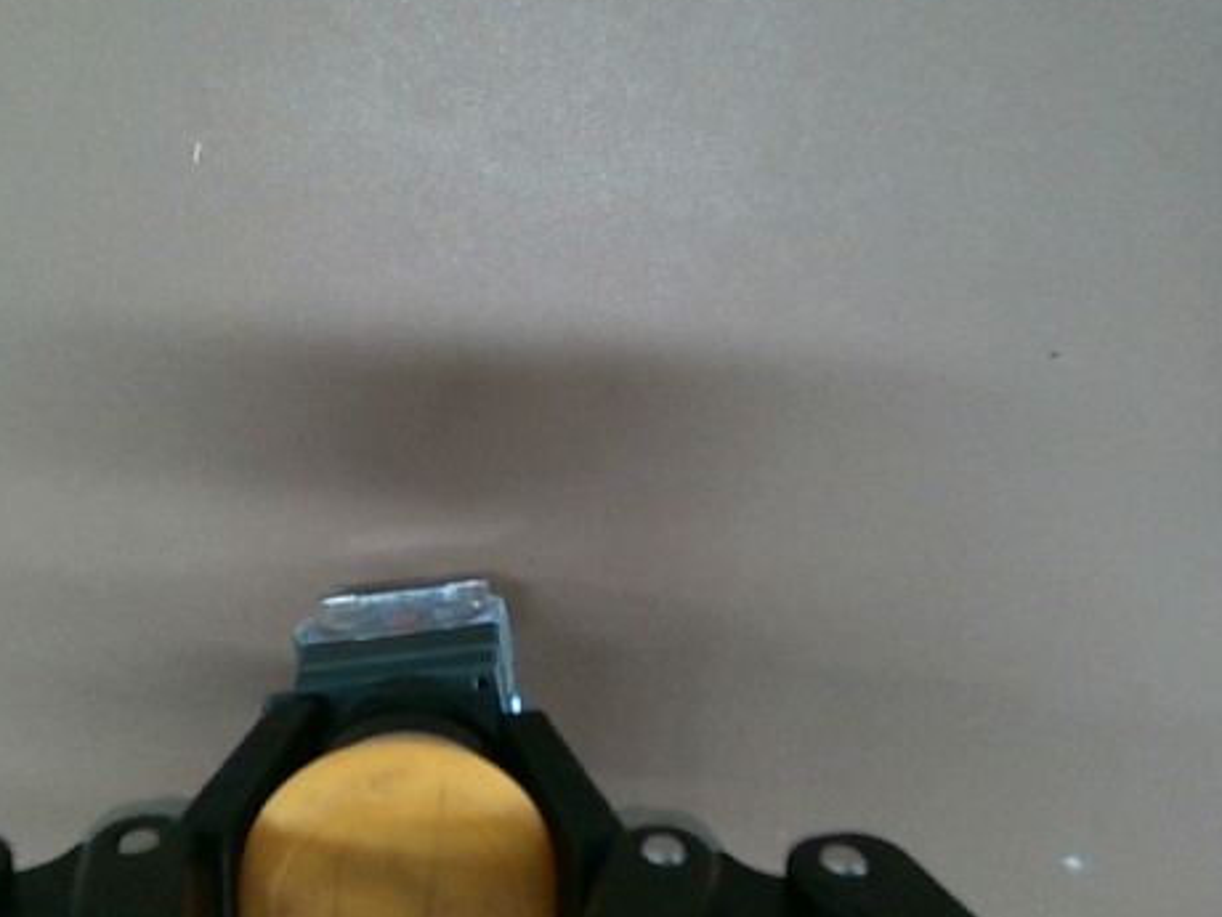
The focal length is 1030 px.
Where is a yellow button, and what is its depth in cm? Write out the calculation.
Pixel: (399, 865)
Edge pixels: (243, 878), (553, 878)
Apparent span = 553 - 243 = 310 px
Real span ~ 3.7 cm
Depth = focal length * real span / apparent span = 1030 * 3.7 / 310 = 12.3 cm
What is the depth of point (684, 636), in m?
0.208
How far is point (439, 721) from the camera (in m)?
0.138
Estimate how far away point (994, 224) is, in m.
0.196
